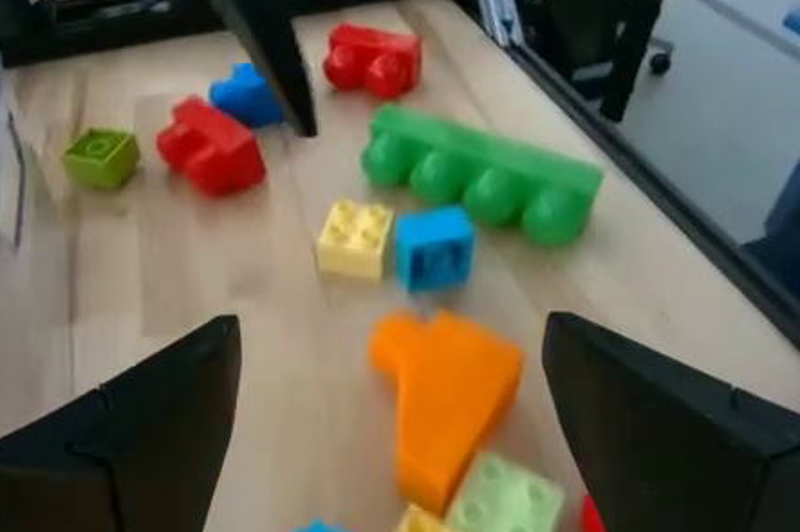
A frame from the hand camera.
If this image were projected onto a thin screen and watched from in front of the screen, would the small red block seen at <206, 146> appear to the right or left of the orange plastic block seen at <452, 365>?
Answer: left
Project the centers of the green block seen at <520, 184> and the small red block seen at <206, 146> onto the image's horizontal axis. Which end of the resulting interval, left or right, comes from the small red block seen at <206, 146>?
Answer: left
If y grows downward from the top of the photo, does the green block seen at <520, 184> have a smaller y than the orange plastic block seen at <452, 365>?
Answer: yes
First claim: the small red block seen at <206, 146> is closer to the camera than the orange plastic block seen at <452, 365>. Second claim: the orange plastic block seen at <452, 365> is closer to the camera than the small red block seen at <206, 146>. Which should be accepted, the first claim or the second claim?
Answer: the second claim
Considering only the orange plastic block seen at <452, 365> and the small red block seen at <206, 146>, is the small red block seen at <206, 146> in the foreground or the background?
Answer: the background
